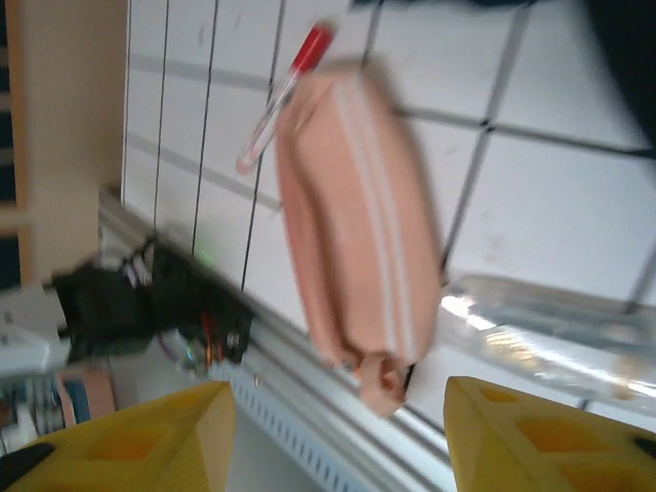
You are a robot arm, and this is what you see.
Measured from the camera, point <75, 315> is 351 mm away.
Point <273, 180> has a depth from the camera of 368 mm.
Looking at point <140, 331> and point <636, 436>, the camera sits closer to point <636, 436>.
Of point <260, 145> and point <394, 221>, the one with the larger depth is point <260, 145>.
